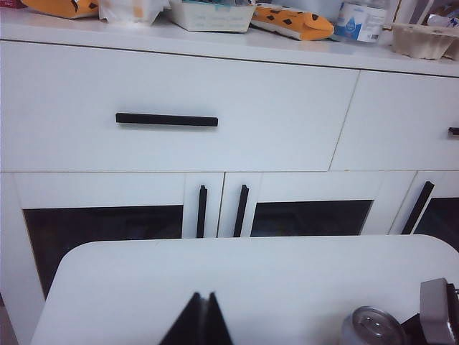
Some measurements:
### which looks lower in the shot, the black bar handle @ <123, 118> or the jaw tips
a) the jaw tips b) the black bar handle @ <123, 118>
a) the jaw tips

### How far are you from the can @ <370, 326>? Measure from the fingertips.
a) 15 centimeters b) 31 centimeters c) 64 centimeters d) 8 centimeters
b) 31 centimeters

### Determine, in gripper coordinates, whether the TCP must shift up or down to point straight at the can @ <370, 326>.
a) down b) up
a) down

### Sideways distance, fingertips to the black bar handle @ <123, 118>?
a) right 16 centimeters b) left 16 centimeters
b) left 16 centimeters

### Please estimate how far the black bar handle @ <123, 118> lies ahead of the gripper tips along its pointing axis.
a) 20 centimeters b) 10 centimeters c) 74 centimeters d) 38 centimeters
d) 38 centimeters

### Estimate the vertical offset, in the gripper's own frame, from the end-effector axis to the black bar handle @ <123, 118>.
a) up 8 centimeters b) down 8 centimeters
b) down 8 centimeters

